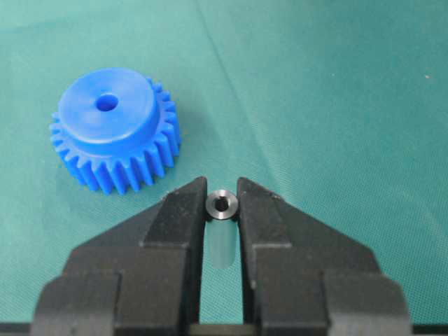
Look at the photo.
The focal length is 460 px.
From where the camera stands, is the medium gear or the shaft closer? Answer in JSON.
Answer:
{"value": "shaft"}
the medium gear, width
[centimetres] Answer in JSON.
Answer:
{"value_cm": 7.7}
